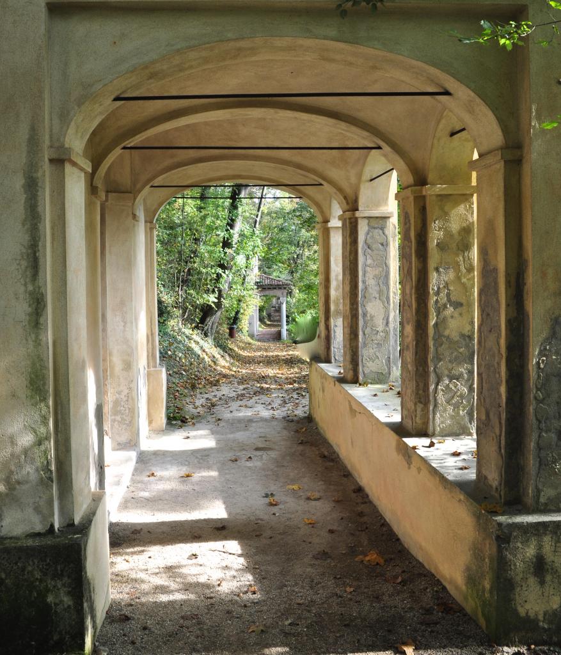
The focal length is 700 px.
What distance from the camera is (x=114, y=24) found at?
4.43 metres

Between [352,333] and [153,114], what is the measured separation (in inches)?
175

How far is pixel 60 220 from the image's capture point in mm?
4387

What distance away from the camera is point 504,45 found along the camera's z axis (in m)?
4.62

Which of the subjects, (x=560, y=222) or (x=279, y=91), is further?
(x=279, y=91)

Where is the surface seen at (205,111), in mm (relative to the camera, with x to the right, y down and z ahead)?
(-728, -2099, 6773)

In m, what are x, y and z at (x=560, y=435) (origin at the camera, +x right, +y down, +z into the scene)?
(1.82, 0.70, 4.53)

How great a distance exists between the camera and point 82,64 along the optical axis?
4.39 m

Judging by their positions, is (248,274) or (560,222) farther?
(248,274)

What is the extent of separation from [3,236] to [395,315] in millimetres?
6606

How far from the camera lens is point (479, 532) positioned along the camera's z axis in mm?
4641

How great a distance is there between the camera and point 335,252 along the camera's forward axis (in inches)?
486

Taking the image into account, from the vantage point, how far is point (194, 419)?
1313cm

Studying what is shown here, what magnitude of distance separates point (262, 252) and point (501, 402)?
18654 mm

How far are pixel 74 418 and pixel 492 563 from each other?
285 centimetres

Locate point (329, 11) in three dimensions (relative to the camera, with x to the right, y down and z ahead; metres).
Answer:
(0.32, -2.05, 4.52)

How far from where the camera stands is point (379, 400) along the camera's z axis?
27.9 ft

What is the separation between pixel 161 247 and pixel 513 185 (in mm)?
15203

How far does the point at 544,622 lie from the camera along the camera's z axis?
4.45 m

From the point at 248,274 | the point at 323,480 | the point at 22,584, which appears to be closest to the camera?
the point at 22,584

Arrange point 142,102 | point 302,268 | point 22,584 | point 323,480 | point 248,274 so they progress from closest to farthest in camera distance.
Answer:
1. point 22,584
2. point 142,102
3. point 323,480
4. point 248,274
5. point 302,268

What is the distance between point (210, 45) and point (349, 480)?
5.87m
